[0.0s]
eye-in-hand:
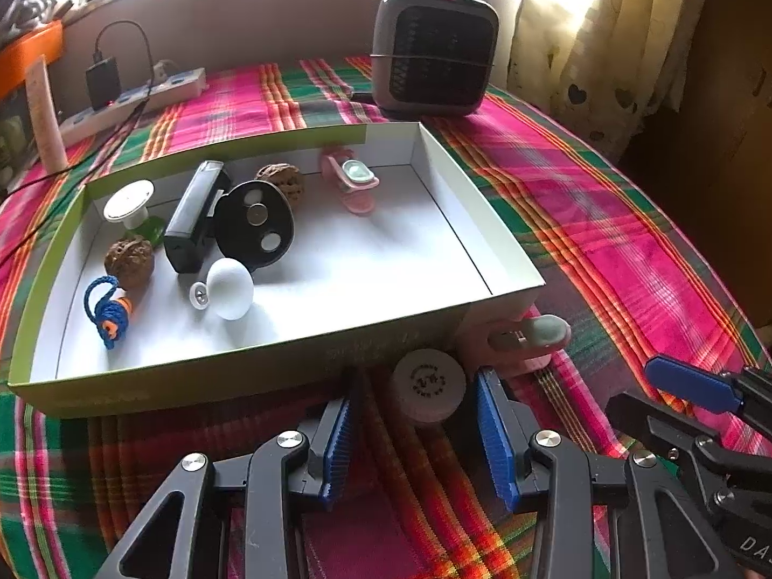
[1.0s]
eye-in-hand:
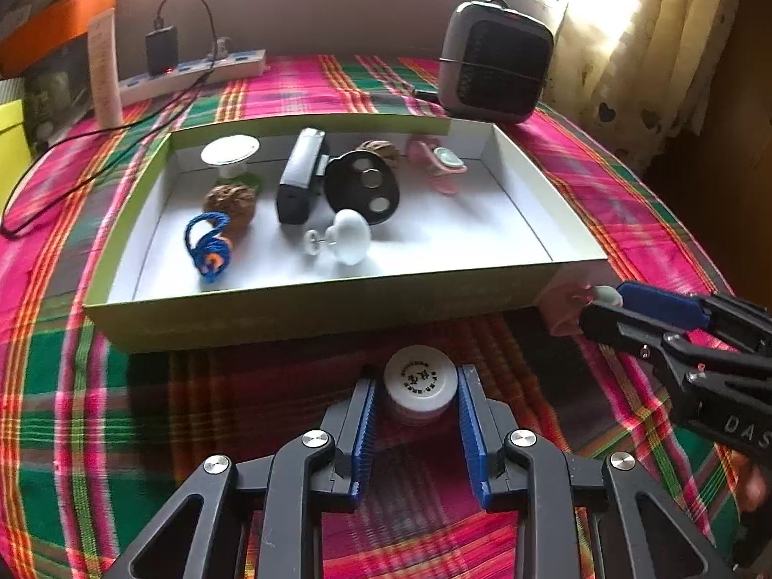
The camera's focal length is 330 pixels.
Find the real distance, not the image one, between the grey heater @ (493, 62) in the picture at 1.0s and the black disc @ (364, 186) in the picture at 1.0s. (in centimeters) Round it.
23 cm
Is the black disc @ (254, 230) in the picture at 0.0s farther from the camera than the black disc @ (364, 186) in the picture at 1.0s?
No
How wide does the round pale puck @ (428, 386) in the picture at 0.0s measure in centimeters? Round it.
3 cm
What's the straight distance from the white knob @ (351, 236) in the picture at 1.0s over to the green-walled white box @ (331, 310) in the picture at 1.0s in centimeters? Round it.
4 cm
